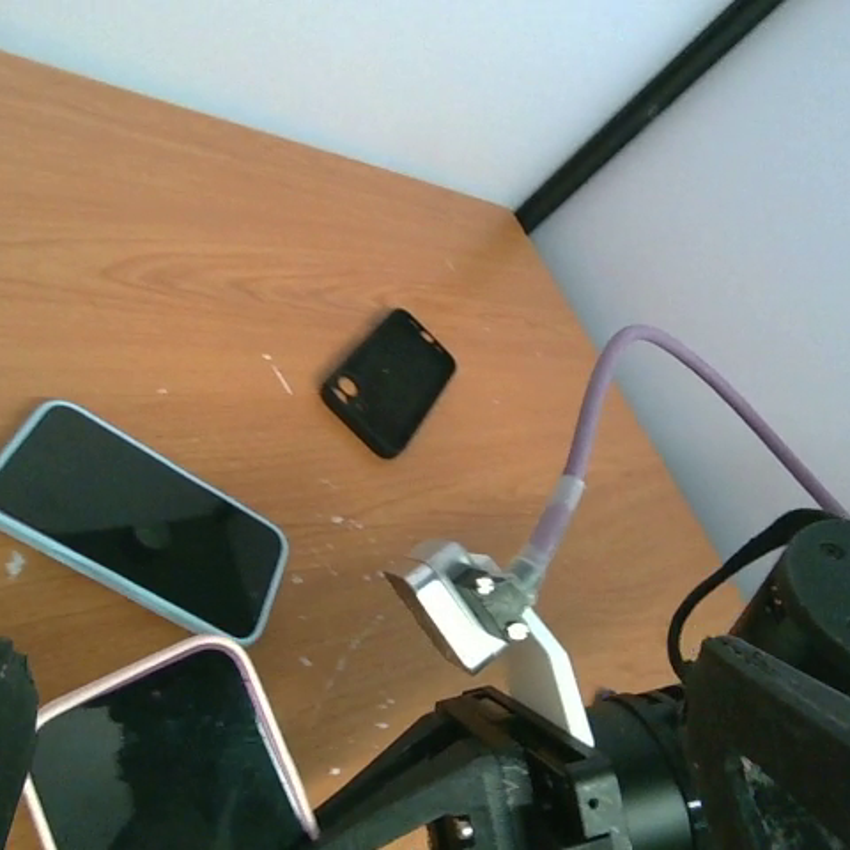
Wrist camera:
> To get my fingers lined up with the pink-cased phone at column 151, row 753, which way and how far do I move sideways? Report lengths in cm. Format: JSON Count right as positive.
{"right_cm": -6.6}
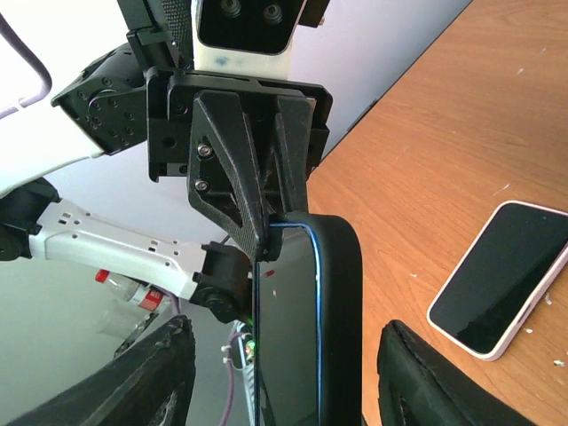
> To get my fingers lined up with the black rubbery phone case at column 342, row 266, which way and how far do I move sideways? Report lengths in cm. Format: JSON Positive means right.
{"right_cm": 1.3}
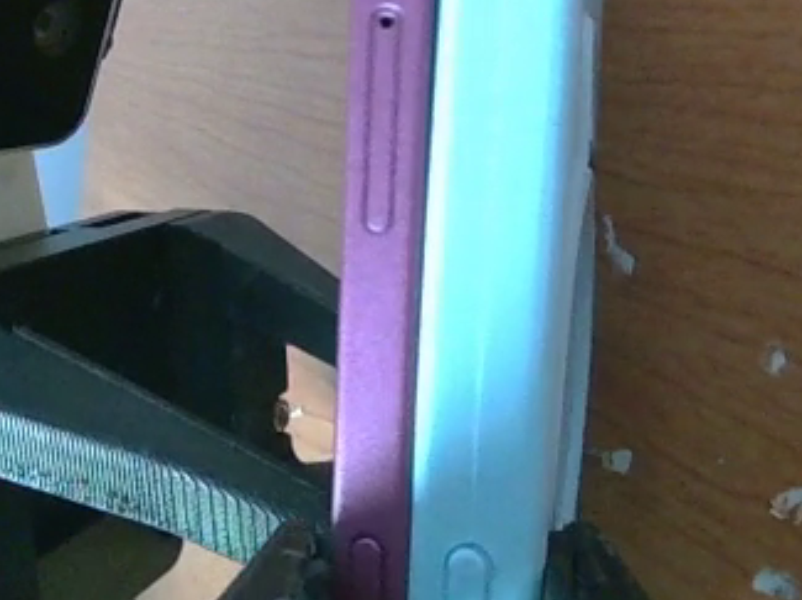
> To get my fingers lined up with the phone at column 391, row 139, which way and how far do I move sideways? Report lengths in cm. Format: JSON Use signs: + is right.
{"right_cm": -0.4}
